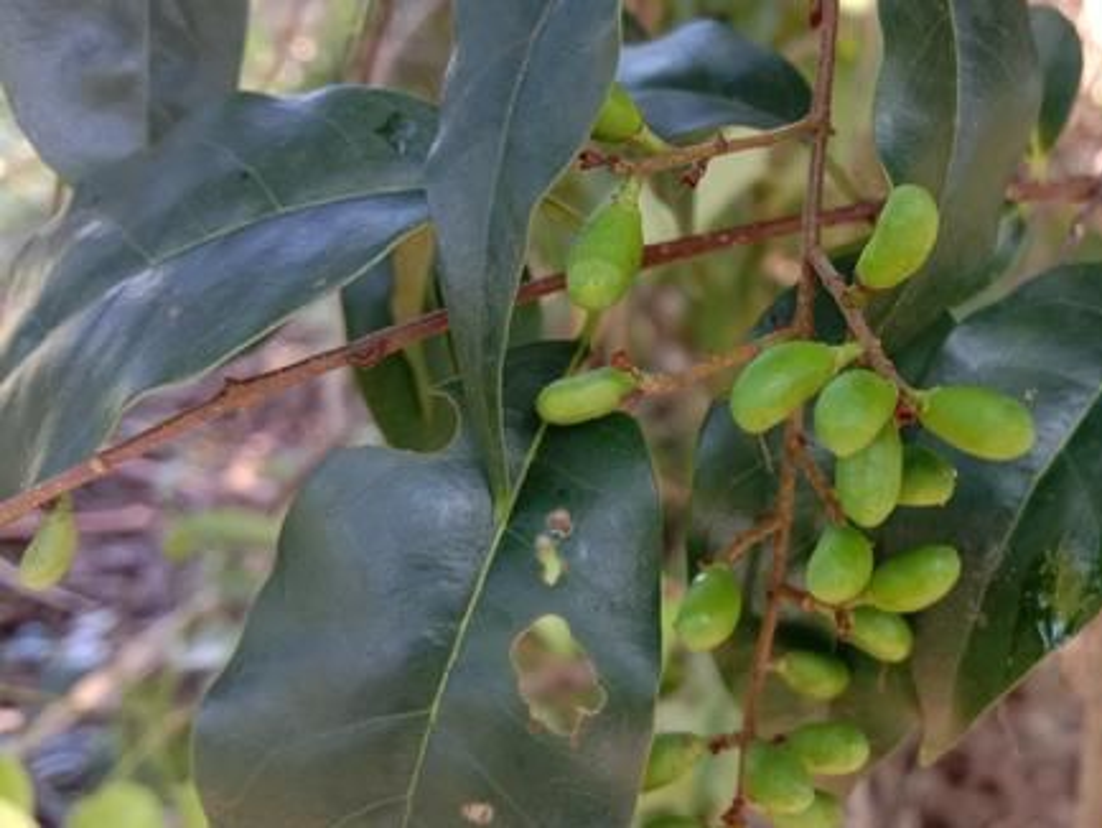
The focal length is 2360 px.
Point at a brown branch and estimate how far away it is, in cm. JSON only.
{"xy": [693, 151], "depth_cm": 22.9}
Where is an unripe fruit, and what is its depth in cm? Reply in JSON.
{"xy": [785, 380], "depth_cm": 22.0}
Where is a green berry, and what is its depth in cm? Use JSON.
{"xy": [606, 253], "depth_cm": 22.3}
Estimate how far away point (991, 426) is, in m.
0.225
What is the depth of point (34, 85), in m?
0.264
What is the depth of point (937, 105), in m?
0.235
